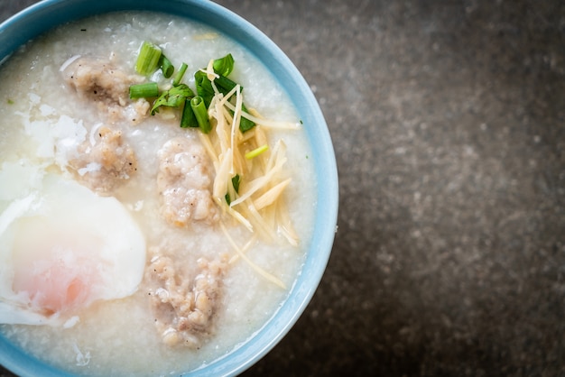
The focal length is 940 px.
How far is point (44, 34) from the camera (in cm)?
39.4
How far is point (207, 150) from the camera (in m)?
0.39
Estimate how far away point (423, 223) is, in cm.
49.1
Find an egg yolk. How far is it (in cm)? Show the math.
Pixel: (53, 286)
Edges: (13, 280), (89, 291)
Span in pixels = sqrt((89 - 13)^2 + (291 - 280)^2) = 77 px
Actual span: about 3.2 cm
Depth = focal length * actual span / span in pixels = 940 * 3.2 / 77 = 39.1 cm
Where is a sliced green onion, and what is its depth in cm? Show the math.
Pixel: (172, 97)
Edges: (151, 109), (191, 89)
Span in pixels = sqrt((191 - 151)^2 + (109 - 89)^2) = 45 px
Actual span: about 1.9 cm
Depth = focal length * actual span / span in pixels = 940 * 1.9 / 45 = 39.7 cm
